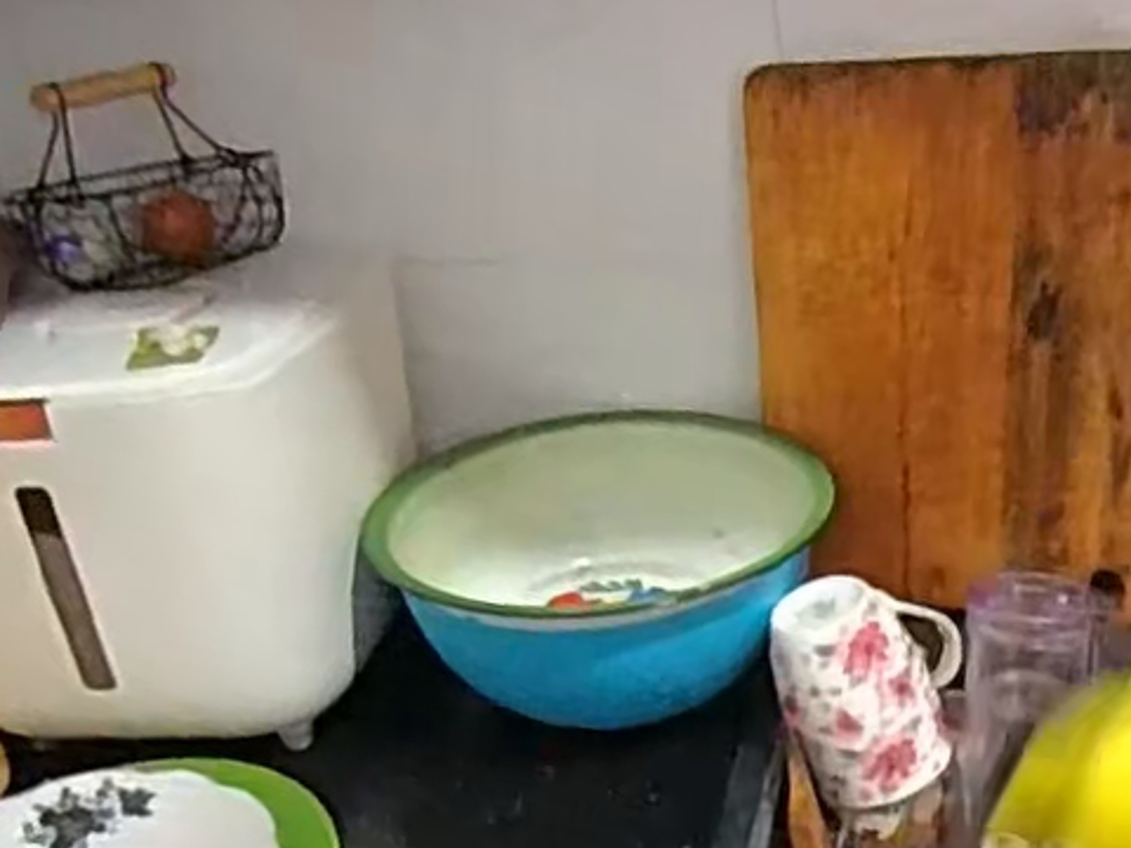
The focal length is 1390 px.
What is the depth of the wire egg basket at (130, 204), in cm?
85.1
